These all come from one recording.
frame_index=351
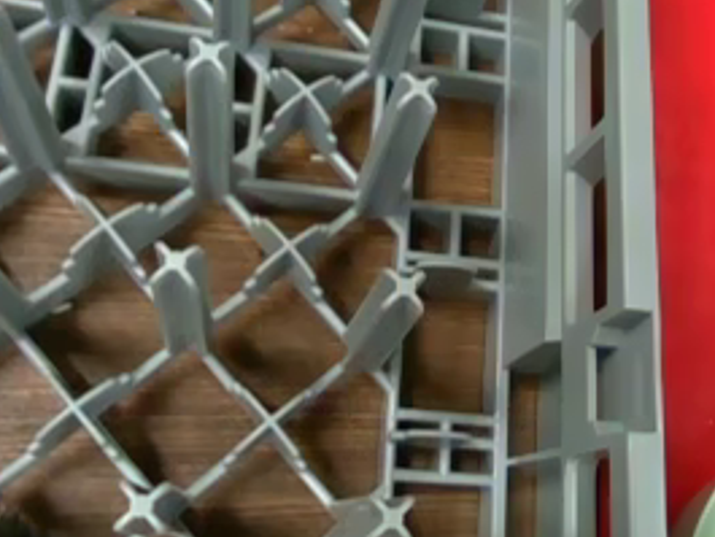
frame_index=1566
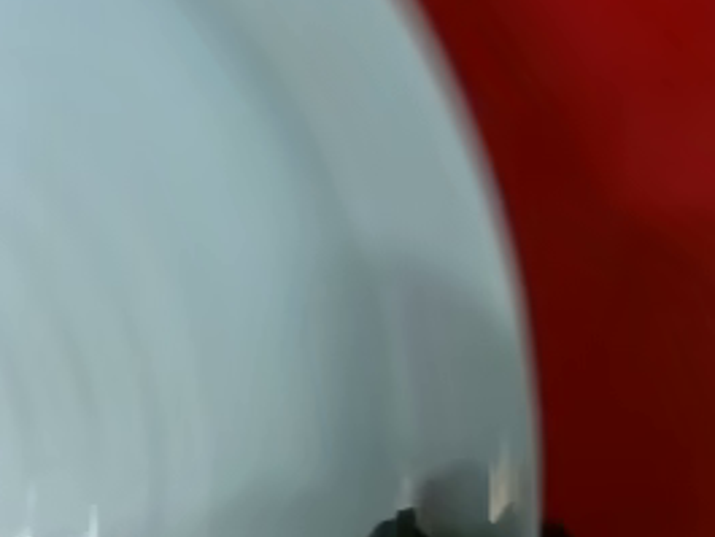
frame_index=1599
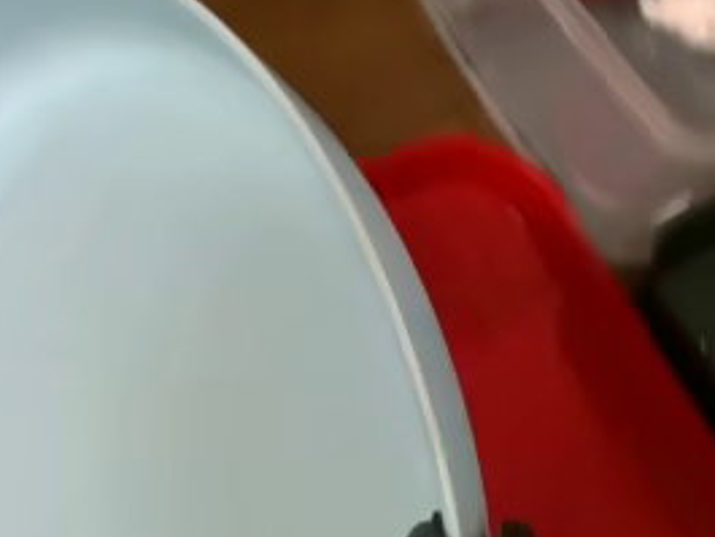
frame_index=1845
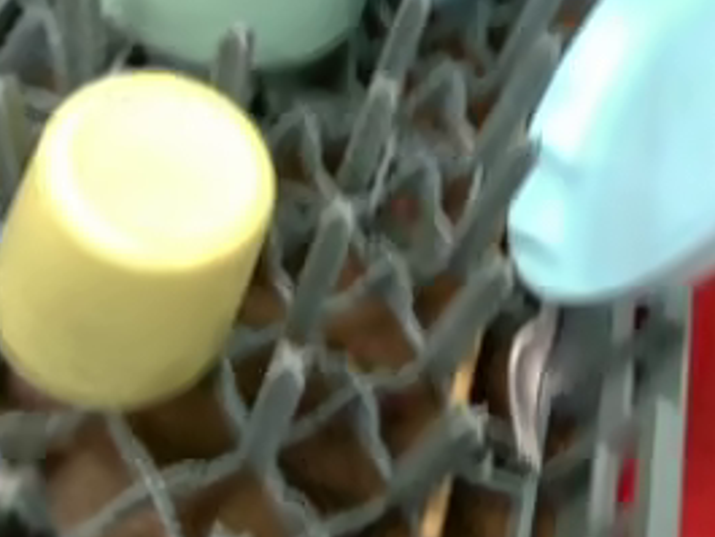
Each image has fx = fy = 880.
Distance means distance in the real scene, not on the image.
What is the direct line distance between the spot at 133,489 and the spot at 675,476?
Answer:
approx. 6.9 inches
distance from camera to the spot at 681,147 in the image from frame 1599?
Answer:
approx. 10.6 inches
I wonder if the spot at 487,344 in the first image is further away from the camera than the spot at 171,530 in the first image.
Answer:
yes
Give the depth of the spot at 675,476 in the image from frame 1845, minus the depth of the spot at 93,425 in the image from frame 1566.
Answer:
5.1 inches
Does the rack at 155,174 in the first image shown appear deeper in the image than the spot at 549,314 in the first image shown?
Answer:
yes
